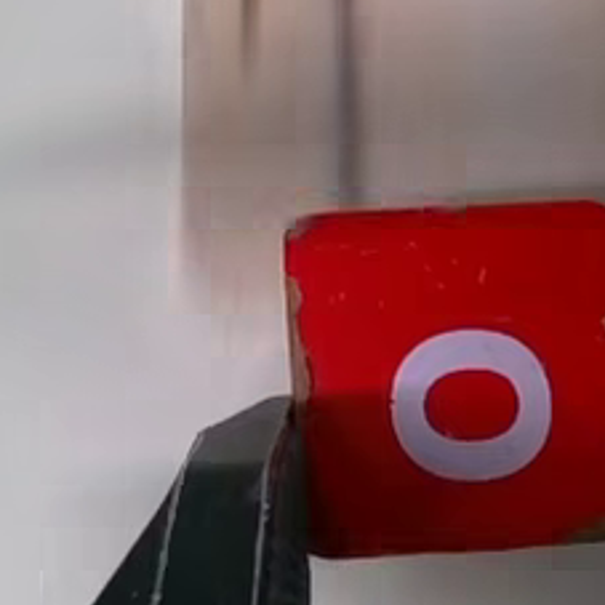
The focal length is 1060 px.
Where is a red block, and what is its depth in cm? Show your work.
Position in the image: (462, 355)
Endpoints: (454, 210), (472, 548)
Apparent span = √((472 − 454)² + (548 − 210)²) = 338 px
True span ≈ 3.1 cm
Distance = focal length × true span ÷ apparent span = 1060 × 3.1 ÷ 338 = 9.7 cm
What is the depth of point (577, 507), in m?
0.095
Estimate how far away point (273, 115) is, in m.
0.139
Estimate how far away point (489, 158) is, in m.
0.140
